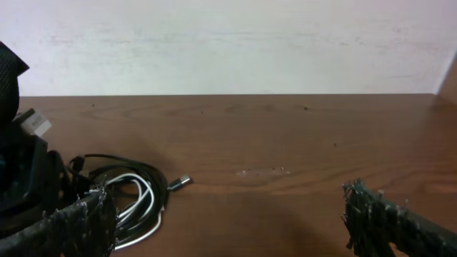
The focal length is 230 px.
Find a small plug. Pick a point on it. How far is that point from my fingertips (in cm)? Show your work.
Where the fingertips would meet: at (225, 212), depth ~ 9.5 cm
Small plug: at (176, 185), depth ~ 32.6 cm
Forward = object depth - fingertip depth = 32.6 - 9.5 = 23.1 cm
Right of the fingertips ~ -7.0 cm
Down from the fingertips ~ 4.7 cm
Distance = sqrt(forward**2 + right**2 + down**2) = sqrt(23.1**2 + (-7.0)**2 + 4.7**2) = 24.6 cm
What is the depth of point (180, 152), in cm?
40.5
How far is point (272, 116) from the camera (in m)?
0.505
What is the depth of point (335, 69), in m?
0.573
